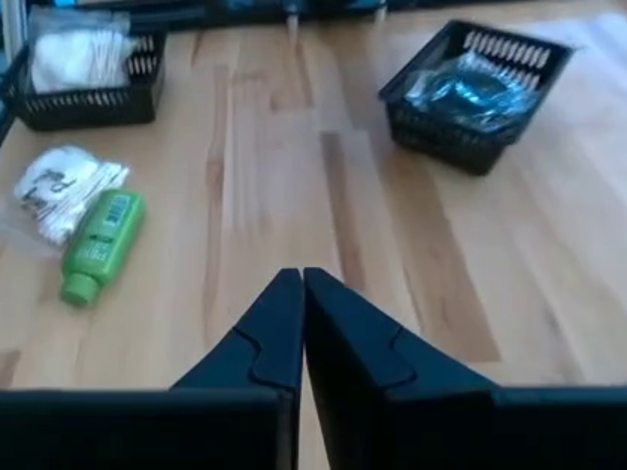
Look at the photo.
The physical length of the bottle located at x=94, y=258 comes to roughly 96 millimeters.
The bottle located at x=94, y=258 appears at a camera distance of 342 millimeters.
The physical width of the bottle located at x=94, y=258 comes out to 40 millimeters.
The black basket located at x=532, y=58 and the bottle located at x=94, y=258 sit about 415 millimeters from each other.
